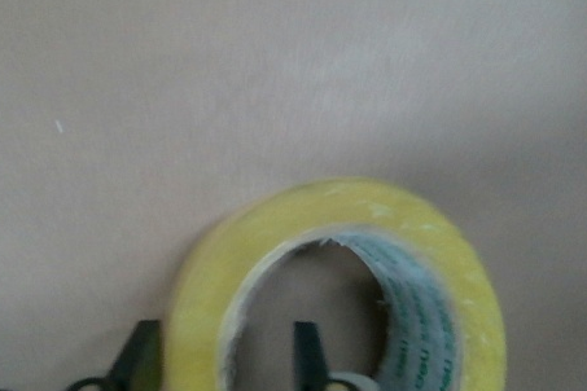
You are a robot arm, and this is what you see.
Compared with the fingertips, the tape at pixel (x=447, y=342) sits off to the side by 73 millimeters right.
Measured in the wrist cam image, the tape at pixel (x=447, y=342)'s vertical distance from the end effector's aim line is 9 millimeters up.
